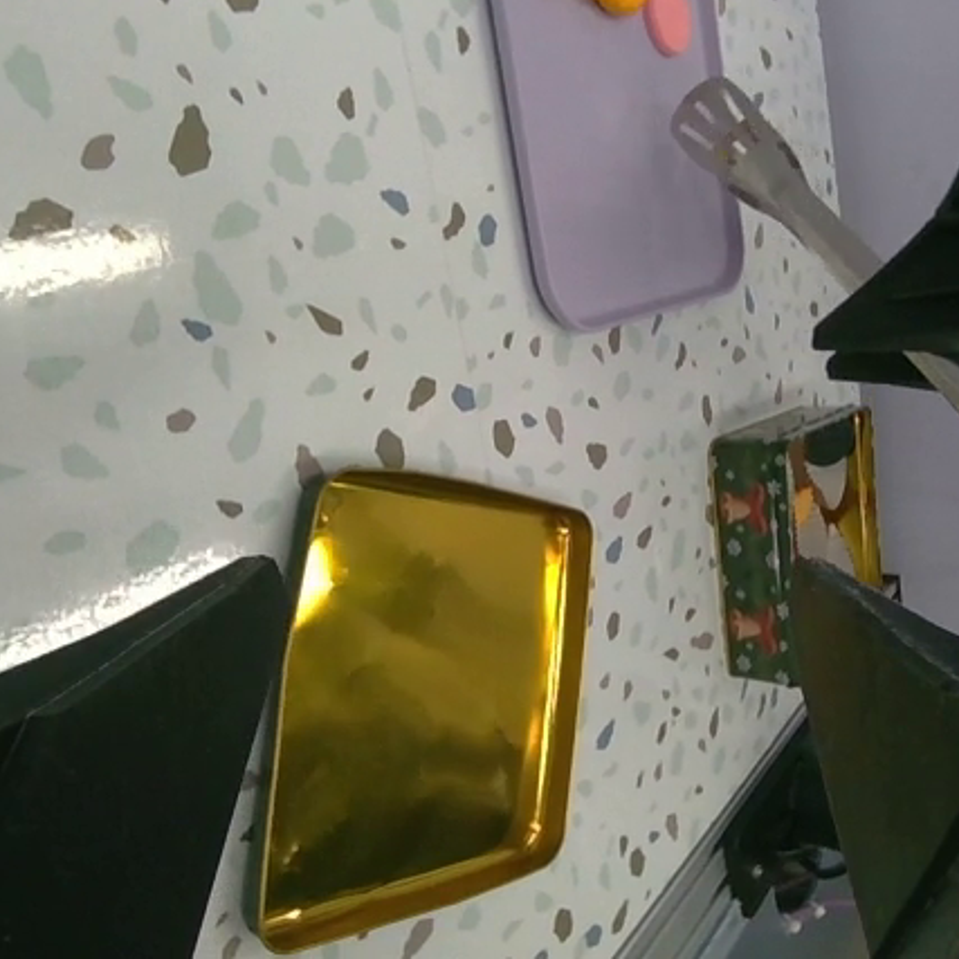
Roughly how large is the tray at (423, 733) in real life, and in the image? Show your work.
True size ~ 17.8 cm
Edges: (401, 916), (448, 481)
Size in the image = sqrt((448 - 401)**2 + (916 - 481)**2) = 438 px
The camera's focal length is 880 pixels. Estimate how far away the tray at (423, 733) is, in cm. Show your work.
Distance = focal length * true size / size in the image = 880 * 17.8 / 438 = 35.8 cm
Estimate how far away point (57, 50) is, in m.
0.262
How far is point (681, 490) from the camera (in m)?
0.559
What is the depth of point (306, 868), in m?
0.328
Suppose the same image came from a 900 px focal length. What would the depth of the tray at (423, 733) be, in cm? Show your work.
Distance = focal length * true size / size in the image = 900 * 17.8 / 438 = 36.6 cm
